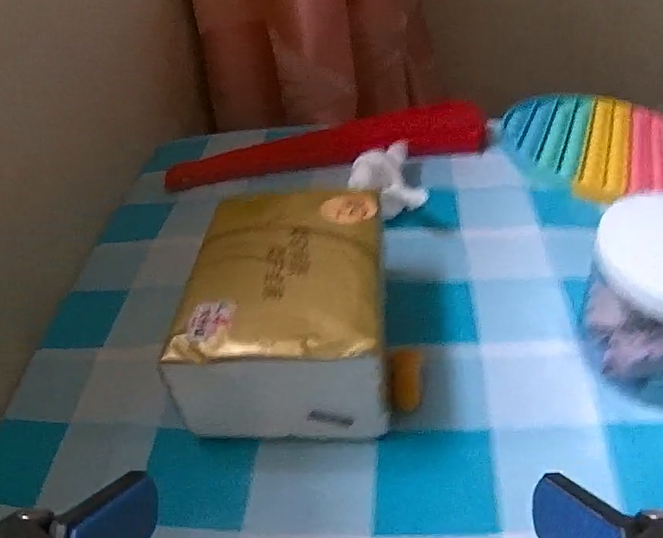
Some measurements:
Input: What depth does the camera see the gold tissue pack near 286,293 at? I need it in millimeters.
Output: 260 mm
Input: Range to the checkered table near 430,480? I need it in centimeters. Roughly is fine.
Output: 24 cm
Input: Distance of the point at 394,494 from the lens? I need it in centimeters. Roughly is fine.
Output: 24 cm
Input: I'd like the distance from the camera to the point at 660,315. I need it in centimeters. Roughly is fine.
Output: 23 cm
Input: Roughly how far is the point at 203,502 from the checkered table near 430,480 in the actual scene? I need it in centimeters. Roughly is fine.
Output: 10 cm
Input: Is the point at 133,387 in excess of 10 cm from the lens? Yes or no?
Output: yes
